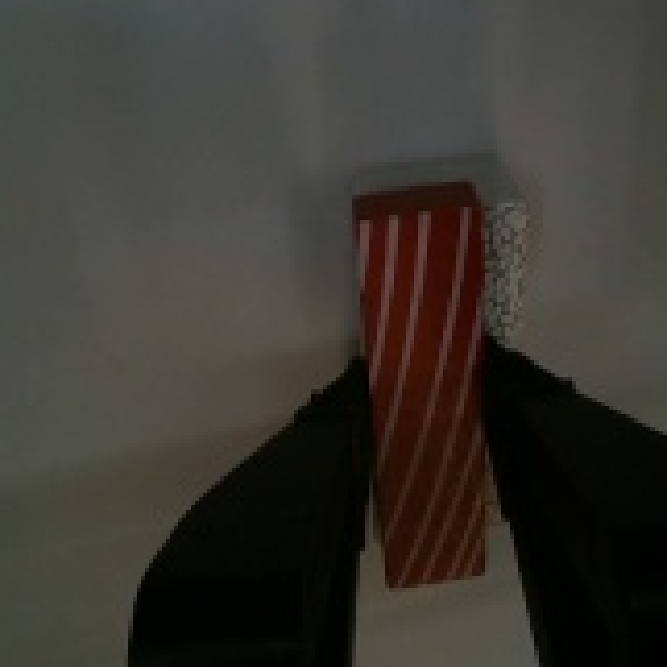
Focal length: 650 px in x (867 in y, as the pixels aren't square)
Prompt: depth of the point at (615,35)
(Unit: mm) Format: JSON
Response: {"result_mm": 123}

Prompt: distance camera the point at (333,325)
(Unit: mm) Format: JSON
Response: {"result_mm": 149}

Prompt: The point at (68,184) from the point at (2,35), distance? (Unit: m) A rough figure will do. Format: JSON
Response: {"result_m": 0.02}

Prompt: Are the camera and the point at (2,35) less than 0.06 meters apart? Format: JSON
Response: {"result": false}

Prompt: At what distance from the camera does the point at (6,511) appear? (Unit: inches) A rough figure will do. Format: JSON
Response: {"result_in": 7}

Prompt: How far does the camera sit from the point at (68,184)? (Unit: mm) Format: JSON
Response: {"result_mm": 136}

